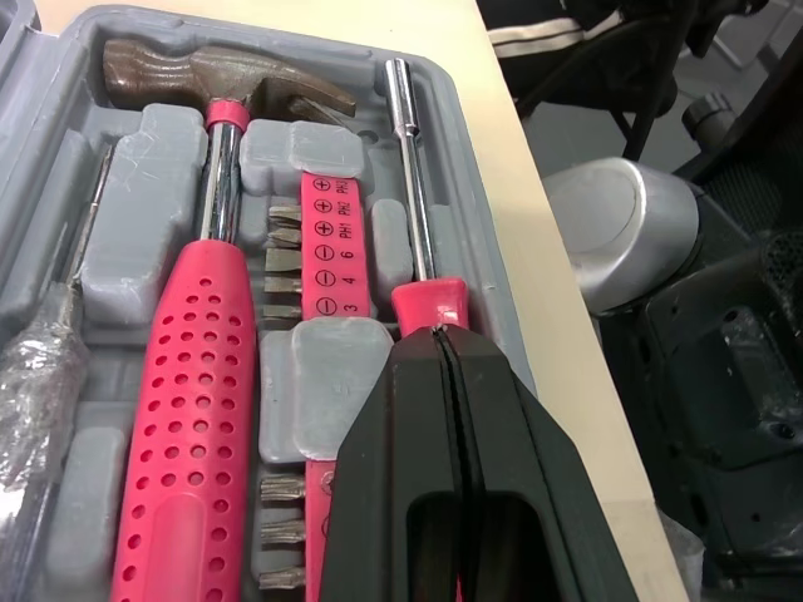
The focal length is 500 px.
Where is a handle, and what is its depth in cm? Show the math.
Location: (182, 521)
Opposite edges: (136, 419), (250, 427)
Size in the image = √((250 − 136)² + (427 − 419)²) = 114 px
Physical size ≈ 2.0 cm
Depth = focal length × physical size ÷ size in the image = 500 × 2.0 ÷ 114 = 8.8 cm
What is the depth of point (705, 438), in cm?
22.3
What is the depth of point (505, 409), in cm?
6.8
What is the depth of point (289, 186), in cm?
12.9
